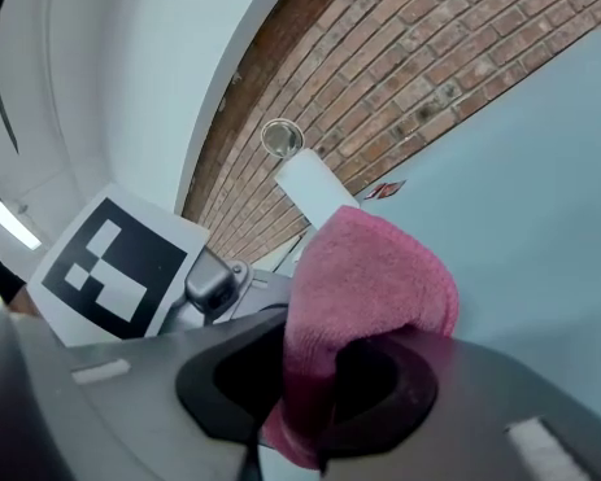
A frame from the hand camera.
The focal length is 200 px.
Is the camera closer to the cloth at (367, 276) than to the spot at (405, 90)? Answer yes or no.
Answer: yes
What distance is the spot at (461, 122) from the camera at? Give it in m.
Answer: about 0.373 meters
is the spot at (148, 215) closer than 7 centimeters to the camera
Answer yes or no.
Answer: no
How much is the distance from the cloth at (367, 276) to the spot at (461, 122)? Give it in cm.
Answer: about 59.7 centimeters
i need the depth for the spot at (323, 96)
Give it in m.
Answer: about 0.523 meters
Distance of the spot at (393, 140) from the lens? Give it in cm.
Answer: about 50.5 centimeters
